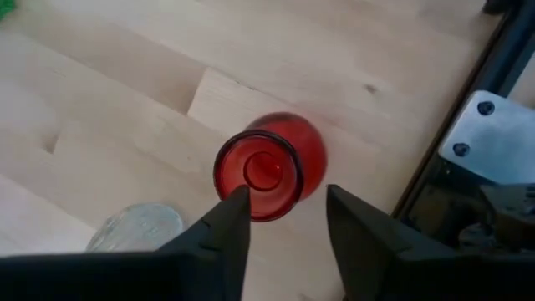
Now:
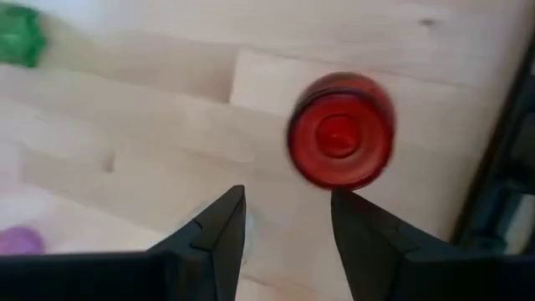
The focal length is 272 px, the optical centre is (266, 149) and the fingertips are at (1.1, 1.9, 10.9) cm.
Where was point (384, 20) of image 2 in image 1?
[336, 77]
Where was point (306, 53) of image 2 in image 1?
[264, 87]
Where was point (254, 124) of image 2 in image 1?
[204, 139]
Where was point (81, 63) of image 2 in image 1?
[50, 38]
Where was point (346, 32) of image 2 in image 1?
[302, 78]
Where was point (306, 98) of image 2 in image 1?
[244, 131]
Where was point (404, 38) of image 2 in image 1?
[349, 96]
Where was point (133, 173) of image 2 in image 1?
[74, 160]
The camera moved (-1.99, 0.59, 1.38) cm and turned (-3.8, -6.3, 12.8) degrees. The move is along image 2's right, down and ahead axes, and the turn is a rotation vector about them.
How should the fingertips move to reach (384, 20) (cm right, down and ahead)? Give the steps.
In image 1: (336, 77)
Lens distortion: small
Without the rotation = (336, 77) rotated by (3.8, 6.3, -12.8) degrees = (350, 37)
Shift in x = 350 − 384 = -34 px
Pixels from centre = 350 − 266 = 84 px
Depth = (focal length × move right − pixels from centre × move ahead) / shift = (272 × (-1.99) − 84 × 1.38) / (-34) = (-541.28 − 115.92) / (-34) = -657.2 / (-34) = 19.3 cm
Right of the camera = (x − centre x) × depth / focal length = (384 − 266) × 19.3 / 272 = 8.4 cm
Down from the camera = (y − centre y) × depth / focal length = (20 − 149) × 19.3 / 272 = -9.2 cm
Offset = (right, down, depth) − fingertips = (8.4, -9.2, 19.3) − (1.1, 1.9, 10.9) = (7.3, -11.1, 8.4) cm
Between the fingers? no
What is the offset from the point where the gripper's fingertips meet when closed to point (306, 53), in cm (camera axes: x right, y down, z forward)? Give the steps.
In image 1: (264, 87)
Lens distortion: small
Without the rotation = (264, 87) rotated by (3.8, 6.3, -12.8) degrees = (278, 66)
Shift in x = 278 − 306 = -28 px
Pixels from centre = 278 − 266 = 12 px
Depth = (focal length × move right − pixels from centre × move ahead) / shift = (272 × (-1.99) − 12 × 1.38) / (-28) = (-541.28 − 16.56) / (-28) = -557.84 / (-28) = 19.9 cm
Right of the camera = (x − centre x) × depth / focal length = (306 − 266) × 19.9 / 272 = 2.9 cm
Down from the camera = (y − centre y) × depth / focal length = (53 − 149) × 19.9 / 272 = -7.0 cm
Offset = (right, down, depth) − fingertips = (2.9, -7.0, 19.9) − (1.1, 1.9, 10.9) = (1.8, -8.9, 9.0) cm
Between the fingers? no
